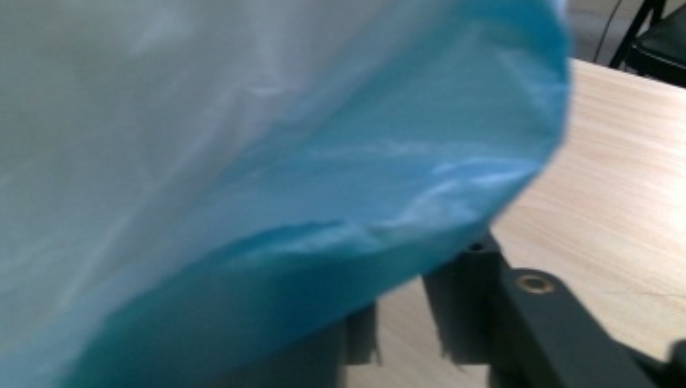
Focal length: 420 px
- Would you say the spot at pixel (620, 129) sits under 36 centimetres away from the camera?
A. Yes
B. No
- A
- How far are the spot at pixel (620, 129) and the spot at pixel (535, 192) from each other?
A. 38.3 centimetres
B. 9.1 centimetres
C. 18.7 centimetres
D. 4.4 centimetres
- B
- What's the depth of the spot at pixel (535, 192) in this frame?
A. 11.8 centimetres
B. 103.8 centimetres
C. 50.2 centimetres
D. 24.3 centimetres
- D
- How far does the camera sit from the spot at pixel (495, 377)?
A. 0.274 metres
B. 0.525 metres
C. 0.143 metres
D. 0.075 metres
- D
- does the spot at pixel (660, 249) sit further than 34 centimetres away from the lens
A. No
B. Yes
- A
